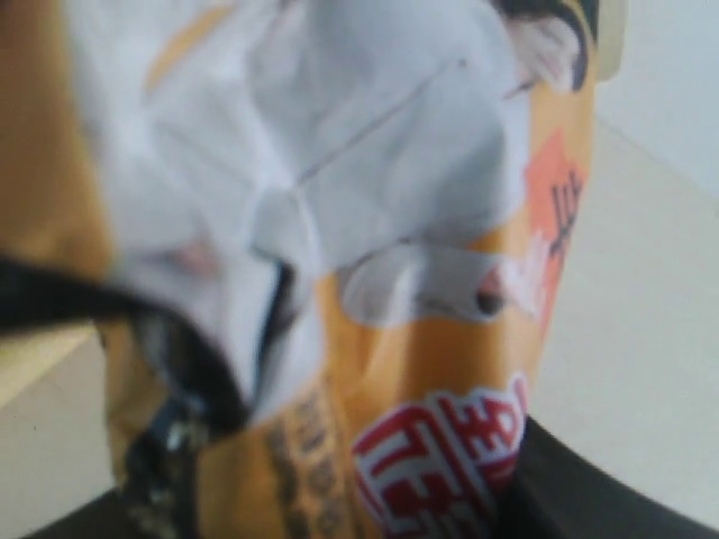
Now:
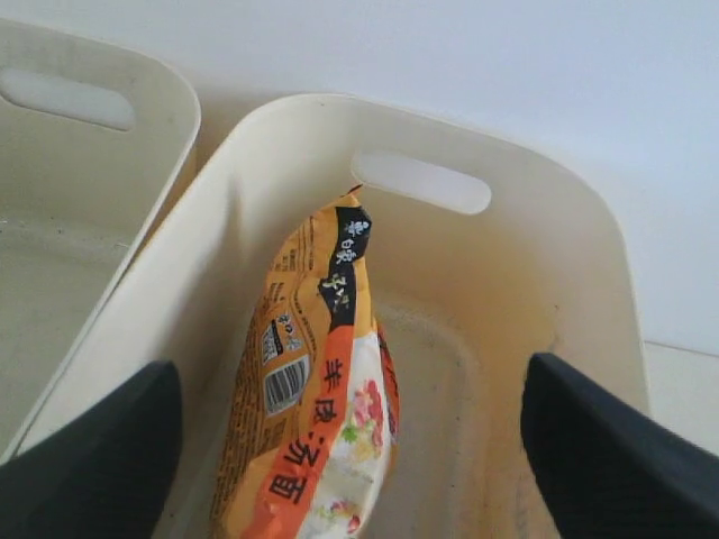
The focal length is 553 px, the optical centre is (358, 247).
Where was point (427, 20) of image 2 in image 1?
out of view
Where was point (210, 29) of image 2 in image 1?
out of view
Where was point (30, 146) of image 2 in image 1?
out of view
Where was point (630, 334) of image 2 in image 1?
out of view
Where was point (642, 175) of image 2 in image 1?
out of view
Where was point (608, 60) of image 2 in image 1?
out of view
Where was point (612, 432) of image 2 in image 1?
on the gripper
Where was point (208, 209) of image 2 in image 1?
out of view
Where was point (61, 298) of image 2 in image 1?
out of view
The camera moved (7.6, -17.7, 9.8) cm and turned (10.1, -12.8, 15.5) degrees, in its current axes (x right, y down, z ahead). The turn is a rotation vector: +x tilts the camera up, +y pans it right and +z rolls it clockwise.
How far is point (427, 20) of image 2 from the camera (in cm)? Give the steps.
In image 1: out of view, so can't triangulate
Depth ≈ 24.9 cm
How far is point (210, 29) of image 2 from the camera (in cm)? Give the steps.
In image 1: out of view, so can't triangulate
Depth ≈ 27.2 cm
